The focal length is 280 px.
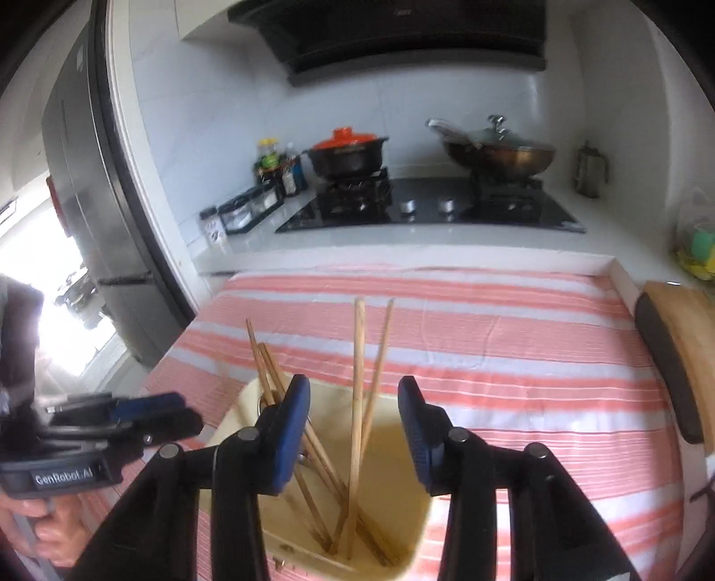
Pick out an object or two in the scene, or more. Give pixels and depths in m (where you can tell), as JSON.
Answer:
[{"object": "orange lid", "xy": [344, 139], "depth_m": 0.638}, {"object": "small metal press pot", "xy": [590, 170]}, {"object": "black hob", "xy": [447, 209], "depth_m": 0.556}, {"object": "wooden cutting board", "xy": [683, 339]}, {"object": "lidded wok", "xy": [496, 149], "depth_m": 0.462}, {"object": "dark range hood", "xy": [402, 40]}]

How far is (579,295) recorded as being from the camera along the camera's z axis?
36.7cm

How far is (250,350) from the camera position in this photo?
16.67 inches

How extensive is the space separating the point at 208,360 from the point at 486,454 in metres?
0.458

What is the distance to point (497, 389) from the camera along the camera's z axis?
287 mm

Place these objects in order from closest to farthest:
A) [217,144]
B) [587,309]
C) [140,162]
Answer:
1. [587,309]
2. [140,162]
3. [217,144]

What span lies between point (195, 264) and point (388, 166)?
2.453 ft

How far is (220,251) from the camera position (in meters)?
0.666

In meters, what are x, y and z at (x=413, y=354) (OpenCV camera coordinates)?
(0.081, 0.062, 0.359)

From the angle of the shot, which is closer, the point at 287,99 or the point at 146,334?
the point at 287,99

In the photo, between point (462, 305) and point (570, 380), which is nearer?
point (570, 380)

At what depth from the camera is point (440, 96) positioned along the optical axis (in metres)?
0.698

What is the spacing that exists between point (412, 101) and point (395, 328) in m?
0.836

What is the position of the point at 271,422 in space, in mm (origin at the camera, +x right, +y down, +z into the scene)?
(-29, 41, 90)

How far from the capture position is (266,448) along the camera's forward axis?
0.075m

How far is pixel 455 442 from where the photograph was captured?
75 millimetres

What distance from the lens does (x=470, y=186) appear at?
71.4cm

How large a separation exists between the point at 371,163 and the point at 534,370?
635 mm
